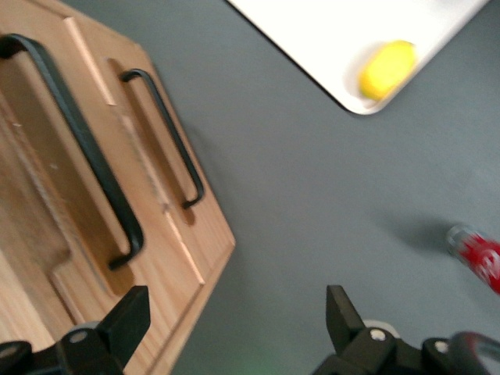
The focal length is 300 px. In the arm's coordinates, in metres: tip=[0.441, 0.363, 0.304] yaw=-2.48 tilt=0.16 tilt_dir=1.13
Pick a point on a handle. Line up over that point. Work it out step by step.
Handle: pixel (12, 43)
Going straight down, the gripper lands at: (278, 179)
Gap right in the image ≈ -0.148 m
Gap up in the image ≈ 0.138 m
Image right, in the arm's axes = (cos(yaw), sin(yaw)) = (cos(-2.48), sin(-2.48)) = (-0.789, -0.614)
Image up, in the arm's axes = (-sin(yaw), cos(yaw)) = (0.614, -0.789)
Move = gap right × image right + gap up × image up = -0.148 × (-0.789, -0.614) + 0.138 × (0.614, -0.789) = (0.202, -0.018) m
Target = tip + move = (0.441, 0.363) + (0.202, -0.018) = (0.643, 0.345) m
Length of the move = √(0.202² + (-0.018)²) = 0.203 m
Lined up to begin with (within 0.02 m)? 0.203 ≥ 0.02, so no
